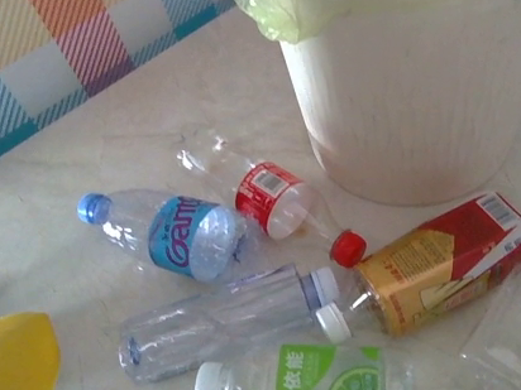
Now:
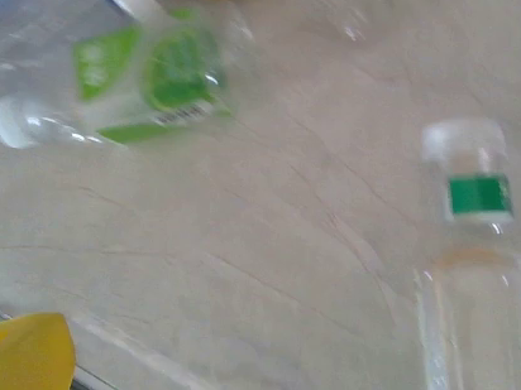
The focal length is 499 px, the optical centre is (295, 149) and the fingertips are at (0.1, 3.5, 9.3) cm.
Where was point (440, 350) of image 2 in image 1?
out of view
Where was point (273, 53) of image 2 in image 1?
out of view
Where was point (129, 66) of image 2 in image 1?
[321, 383]
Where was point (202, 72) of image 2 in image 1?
out of view
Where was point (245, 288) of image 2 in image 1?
out of view
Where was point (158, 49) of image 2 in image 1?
[348, 379]
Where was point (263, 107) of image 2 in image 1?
out of view
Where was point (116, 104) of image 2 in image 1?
out of view
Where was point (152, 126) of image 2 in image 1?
out of view
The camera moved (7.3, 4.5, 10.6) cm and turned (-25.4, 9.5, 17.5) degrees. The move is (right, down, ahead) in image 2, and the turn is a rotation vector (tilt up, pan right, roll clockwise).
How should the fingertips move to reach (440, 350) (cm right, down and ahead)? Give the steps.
Same point in image 1: out of view, so can't triangulate
Depth by eye ≈ 26.5 cm
Right of the camera ≈ 7.8 cm
Down from the camera ≈ 10.8 cm
Offset = (right, down, depth) − fingertips = (7.8, 10.8, 26.5) − (0.1, 3.5, 9.3) = (7.7, 7.3, 17.2) cm
Between the fingers? no
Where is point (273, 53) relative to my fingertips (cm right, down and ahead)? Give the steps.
Same point in image 1: out of view, so can't triangulate
Depth by eye ≈ 32.2 cm
Right of the camera = (x − centre x) × depth ÷ focal length = (273 − 295) × 32.2 ÷ 499 = -1.4 cm
Down from the camera = (y − centre y) × depth ÷ focal length = (53 − 149) × 32.2 ÷ 499 = -6.2 cm
Offset = (right, down, depth) − fingertips = (-1.4, -6.2, 32.2) − (0.1, 3.5, 9.3) = (-1.5, -9.7, 22.9) cm
Between the fingers? no
